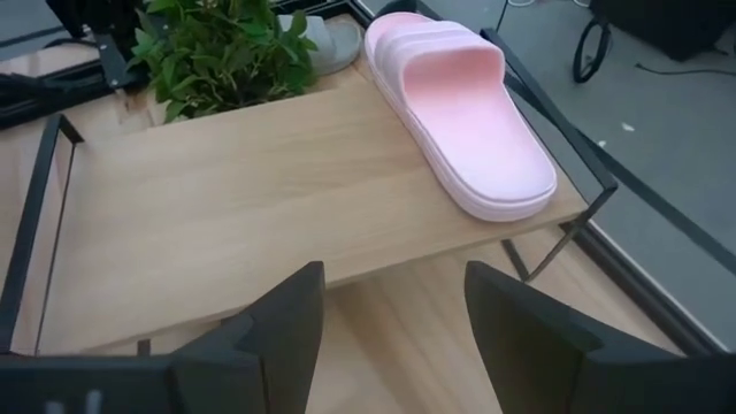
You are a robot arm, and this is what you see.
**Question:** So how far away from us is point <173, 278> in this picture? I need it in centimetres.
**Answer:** Seen from the camera, point <173, 278> lies at a depth of 27.1 cm.

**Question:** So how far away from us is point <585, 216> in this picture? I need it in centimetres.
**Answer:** The z-distance from the camera to point <585, 216> is 29.8 cm.

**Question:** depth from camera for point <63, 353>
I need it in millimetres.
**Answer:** The estimated depth of point <63, 353> from the camera is 244 mm.

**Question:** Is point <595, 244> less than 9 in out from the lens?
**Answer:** no

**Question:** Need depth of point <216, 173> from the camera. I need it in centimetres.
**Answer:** Looking through the camera, point <216, 173> is about 32.1 cm away.

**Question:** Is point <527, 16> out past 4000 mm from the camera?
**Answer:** no

